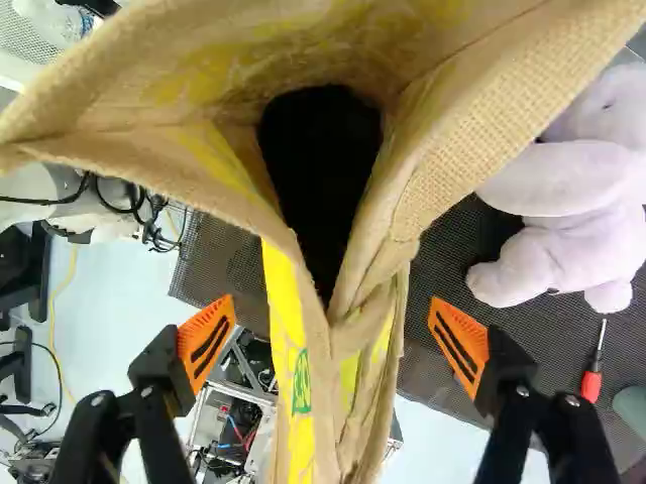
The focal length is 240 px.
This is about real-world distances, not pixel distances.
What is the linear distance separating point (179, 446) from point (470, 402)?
0.573 meters

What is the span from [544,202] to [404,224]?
0.819 ft

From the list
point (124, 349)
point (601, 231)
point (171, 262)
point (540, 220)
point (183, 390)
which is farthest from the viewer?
point (124, 349)

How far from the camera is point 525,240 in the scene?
314mm

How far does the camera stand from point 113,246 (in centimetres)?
112.3

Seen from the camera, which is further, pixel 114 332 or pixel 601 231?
pixel 114 332

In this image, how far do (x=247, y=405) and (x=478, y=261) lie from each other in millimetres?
741

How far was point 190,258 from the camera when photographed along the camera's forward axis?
16.67 inches

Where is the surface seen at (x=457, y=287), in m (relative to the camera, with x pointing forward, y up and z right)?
(0.416, -0.063, 0.217)

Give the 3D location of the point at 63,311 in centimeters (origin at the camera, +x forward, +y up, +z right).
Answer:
(122.2, -31.4, -140.5)

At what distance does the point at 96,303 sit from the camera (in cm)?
120.3

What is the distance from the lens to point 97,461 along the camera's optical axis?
82mm

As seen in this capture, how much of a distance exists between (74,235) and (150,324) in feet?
2.876

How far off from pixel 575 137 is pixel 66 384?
2297 millimetres

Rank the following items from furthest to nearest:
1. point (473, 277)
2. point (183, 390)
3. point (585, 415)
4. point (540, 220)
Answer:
1. point (473, 277)
2. point (540, 220)
3. point (183, 390)
4. point (585, 415)

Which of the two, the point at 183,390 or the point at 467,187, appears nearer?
the point at 467,187

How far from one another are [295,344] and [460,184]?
0.256 metres

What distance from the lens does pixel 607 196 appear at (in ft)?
0.683

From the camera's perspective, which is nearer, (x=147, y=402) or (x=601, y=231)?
(x=147, y=402)

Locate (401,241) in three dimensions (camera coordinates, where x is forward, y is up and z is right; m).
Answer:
(0.110, 0.004, 0.031)

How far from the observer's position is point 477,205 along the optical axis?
376 millimetres

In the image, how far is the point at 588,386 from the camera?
0.436 m

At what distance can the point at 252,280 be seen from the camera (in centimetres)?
43.0
